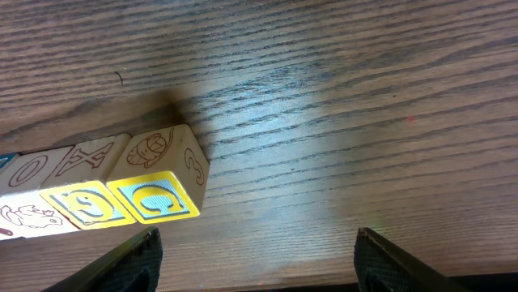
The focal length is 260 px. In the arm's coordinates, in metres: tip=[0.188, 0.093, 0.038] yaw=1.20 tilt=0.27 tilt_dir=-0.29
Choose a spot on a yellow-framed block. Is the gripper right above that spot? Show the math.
Yellow-framed block: pixel (151, 194)
Spot straight below the gripper: (254, 151)
Offset right in the picture ≈ -0.042 m
Offset up in the picture ≈ 0.004 m
Picture right, in the arm's axes = (cos(yaw), sin(yaw)) = (cos(1.20), sin(1.20)) = (0.362, 0.932)
Picture up, in the arm's axes = (-sin(yaw), cos(yaw)) = (-0.932, 0.362)
Move = offset right × picture right + offset up × picture up = -0.042 × (0.362, 0.932) + 0.004 × (-0.932, 0.362) = (-0.019, -0.038) m
New position = tip + move = (0.188, 0.093) + (-0.019, -0.038) = (0.169, 0.055) m
Distance to move = √((-0.019)² + (-0.038)²) = 0.042 m
Lined up (within 0.02 m)? 0.042 ≥ 0.02, so no
